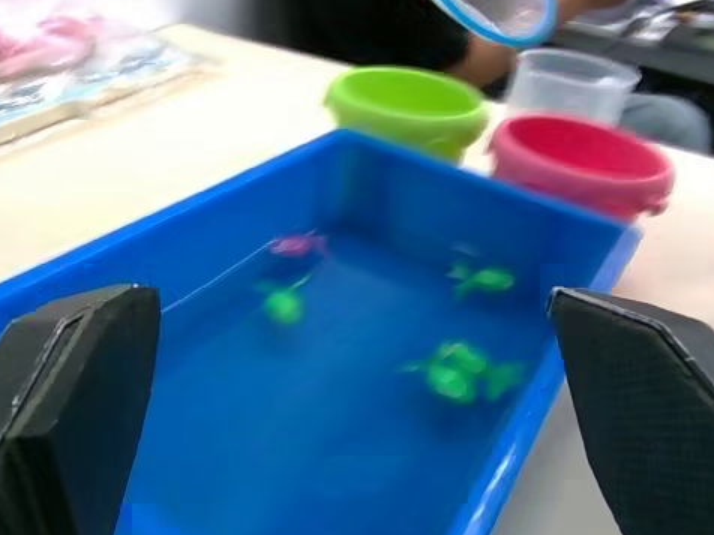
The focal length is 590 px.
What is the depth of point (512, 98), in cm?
51.7
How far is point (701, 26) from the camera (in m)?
1.026
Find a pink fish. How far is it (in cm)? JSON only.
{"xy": [291, 246], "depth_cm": 36.4}
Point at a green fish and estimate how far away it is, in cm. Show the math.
Location: (282, 304)
Opposite edges: (263, 306), (303, 300)
Span in the image = √((303 - 263)² + (306 - 300)²) = 40 px
Real span ≈ 2.3 cm
Depth = focal length × real span / span in the image = 590 × 2.3 / 40 = 33.9 cm
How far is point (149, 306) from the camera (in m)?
0.094
